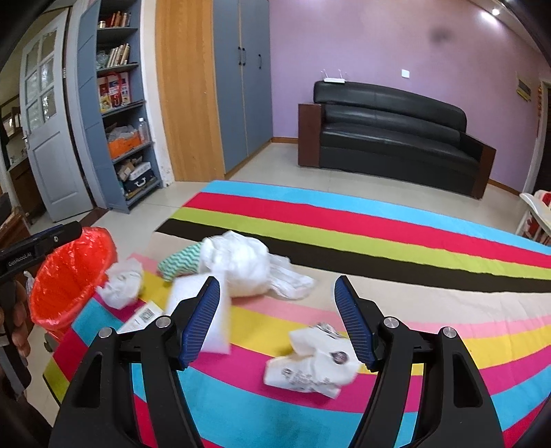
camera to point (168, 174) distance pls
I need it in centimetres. approximately 155.0cm
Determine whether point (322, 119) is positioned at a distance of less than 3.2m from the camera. yes
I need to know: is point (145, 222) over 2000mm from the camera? no
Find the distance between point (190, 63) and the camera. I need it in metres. approximately 1.005m
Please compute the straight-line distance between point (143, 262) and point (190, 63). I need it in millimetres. approximately 1397mm
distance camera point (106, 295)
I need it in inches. approximately 7.4in
